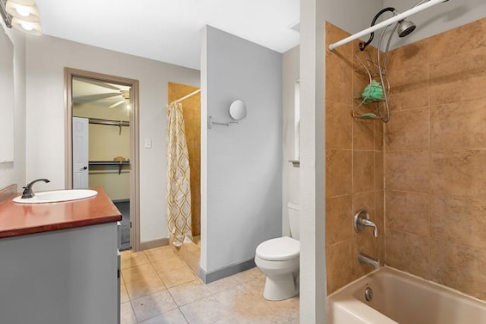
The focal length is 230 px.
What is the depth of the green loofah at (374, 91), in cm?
140.3
